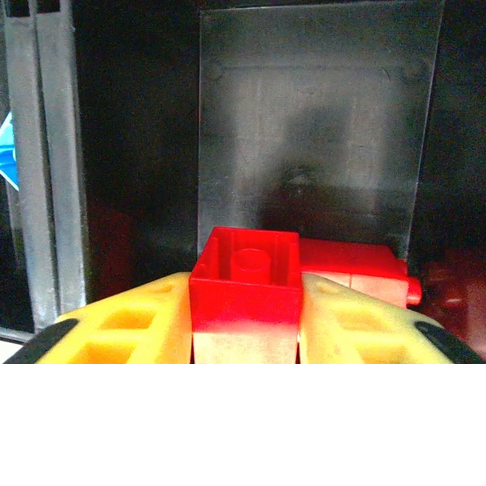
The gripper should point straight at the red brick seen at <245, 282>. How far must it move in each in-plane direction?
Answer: 0.000 metres left and 0.013 metres up
